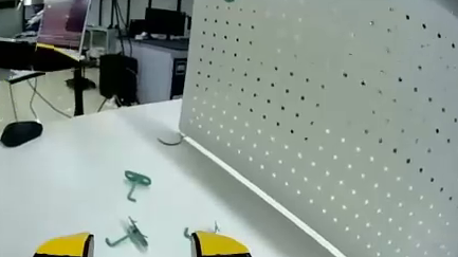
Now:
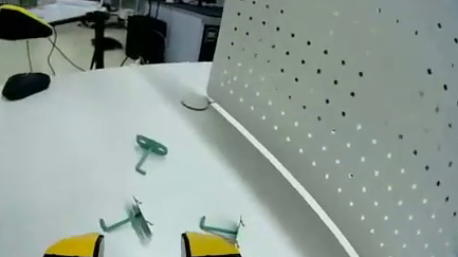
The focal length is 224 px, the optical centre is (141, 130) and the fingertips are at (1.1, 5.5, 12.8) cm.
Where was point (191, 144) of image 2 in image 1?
[171, 174]
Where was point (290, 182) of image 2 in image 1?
[263, 198]
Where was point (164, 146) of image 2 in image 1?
[148, 178]
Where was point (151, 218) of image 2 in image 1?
[146, 232]
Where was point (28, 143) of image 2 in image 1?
[33, 185]
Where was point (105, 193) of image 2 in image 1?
[102, 217]
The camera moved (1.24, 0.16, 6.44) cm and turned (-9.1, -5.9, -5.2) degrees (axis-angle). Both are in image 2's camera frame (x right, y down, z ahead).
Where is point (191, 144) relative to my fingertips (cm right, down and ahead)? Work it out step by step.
In image 1: (171, 174)
Lens distortion: small
Corrected for the turn = (171, 174) rotated by (9.1, 5.9, 5.2) degrees = (192, 142)
Parallax in y = 142 - 144 = -2 px, too small to triangulate
Depth by eye ≈ 30.9 cm
Right of the camera ≈ 7.1 cm
Down from the camera ≈ 2.0 cm
From the fingertips = (right, down, depth) - fingertips = (7.1, 2.0, 30.9) - (1.1, 5.5, 12.8) = (6.0, -3.5, 18.1) cm
Is that point where the fingertips would close? no
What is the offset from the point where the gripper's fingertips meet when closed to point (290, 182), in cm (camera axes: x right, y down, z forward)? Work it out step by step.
In image 1: (263, 198)
Lens distortion: too large to triangulate
Depth by eye ≈ 25.8 cm
Right of the camera ≈ 20.9 cm
Down from the camera ≈ 7.4 cm
From the fingertips = (right, down, depth) - fingertips = (20.9, 7.4, 25.8) - (1.1, 5.5, 12.8) = (19.8, 1.9, 13.0) cm
Is that point where the fingertips would close? no
